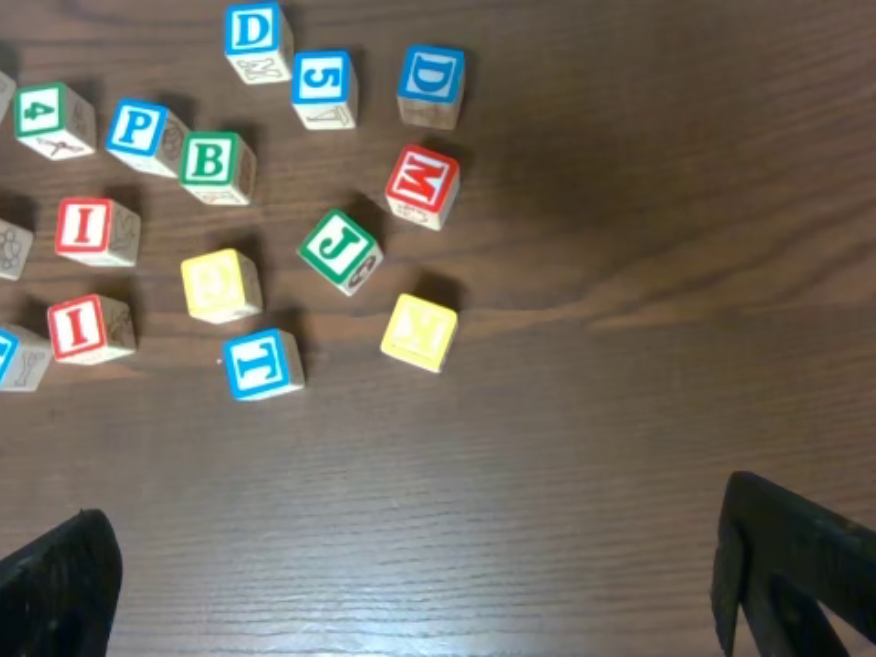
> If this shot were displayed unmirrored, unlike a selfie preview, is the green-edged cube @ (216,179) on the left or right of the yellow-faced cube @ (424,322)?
Left
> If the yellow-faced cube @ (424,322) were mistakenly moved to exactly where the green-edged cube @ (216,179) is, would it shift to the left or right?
Left
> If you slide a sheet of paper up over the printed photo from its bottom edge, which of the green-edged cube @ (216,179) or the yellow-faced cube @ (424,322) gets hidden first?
The yellow-faced cube
